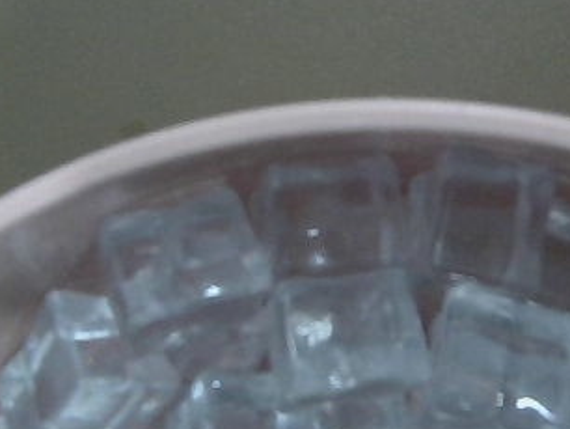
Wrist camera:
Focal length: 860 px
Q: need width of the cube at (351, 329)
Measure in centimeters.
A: roughly 2.6 centimeters
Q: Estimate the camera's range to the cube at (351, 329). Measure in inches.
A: roughly 5.8 inches
